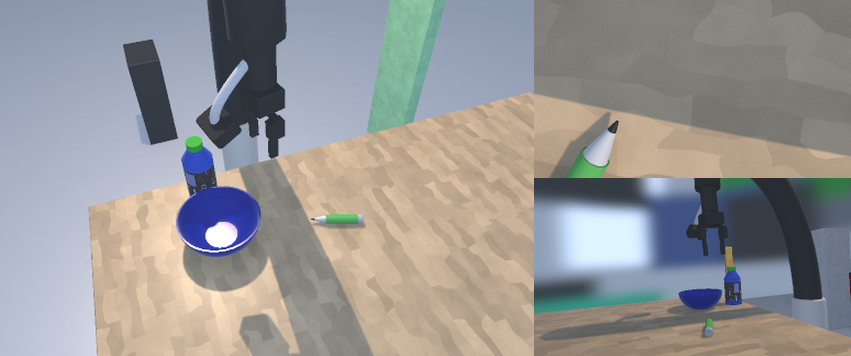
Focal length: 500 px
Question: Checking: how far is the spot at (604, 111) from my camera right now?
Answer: 10.6 inches.

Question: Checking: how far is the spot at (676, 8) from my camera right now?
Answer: 9.6 inches.

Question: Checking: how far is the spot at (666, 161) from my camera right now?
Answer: 11.1 inches.

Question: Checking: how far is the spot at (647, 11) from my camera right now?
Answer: 9.7 inches.

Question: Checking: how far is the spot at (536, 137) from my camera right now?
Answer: 11.0 inches.

